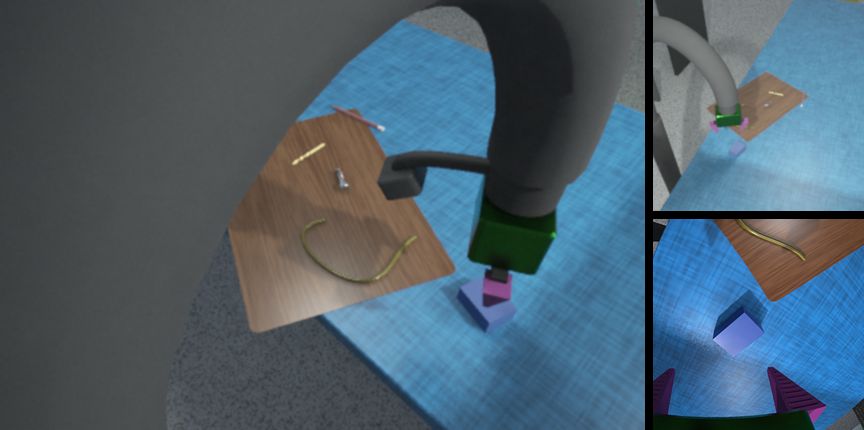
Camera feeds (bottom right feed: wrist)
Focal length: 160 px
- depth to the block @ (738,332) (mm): 194
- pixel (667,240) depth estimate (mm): 147
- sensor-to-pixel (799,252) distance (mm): 180
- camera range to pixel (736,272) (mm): 183
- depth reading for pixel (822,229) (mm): 175
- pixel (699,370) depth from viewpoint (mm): 241
